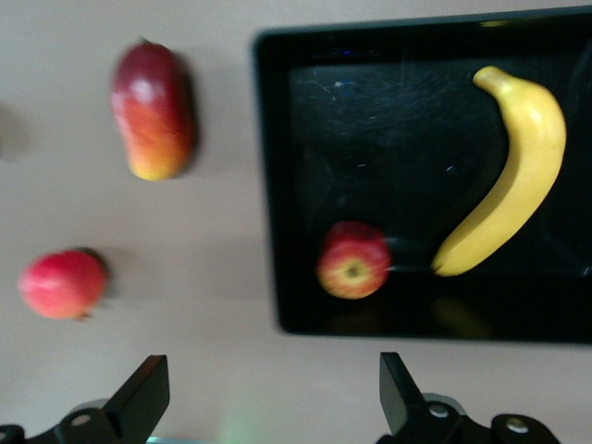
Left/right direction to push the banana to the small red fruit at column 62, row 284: left.
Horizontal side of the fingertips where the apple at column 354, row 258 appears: right
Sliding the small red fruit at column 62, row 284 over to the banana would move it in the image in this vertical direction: up.
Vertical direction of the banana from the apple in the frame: up
